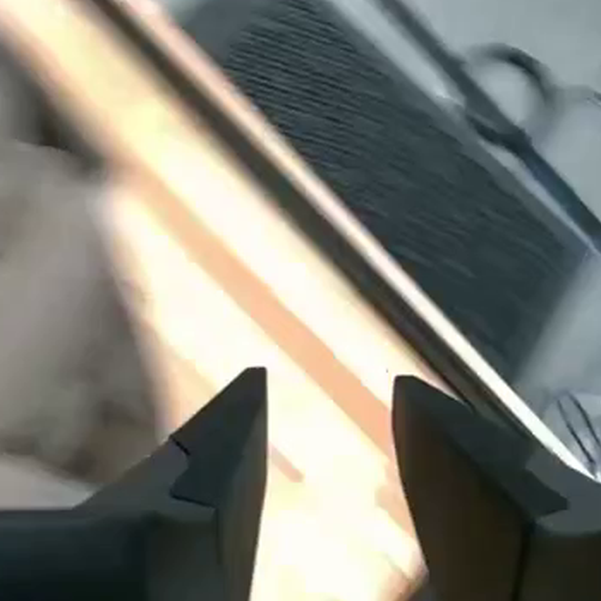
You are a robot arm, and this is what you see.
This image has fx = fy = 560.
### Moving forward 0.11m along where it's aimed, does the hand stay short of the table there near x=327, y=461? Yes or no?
yes

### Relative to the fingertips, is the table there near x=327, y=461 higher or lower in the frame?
lower

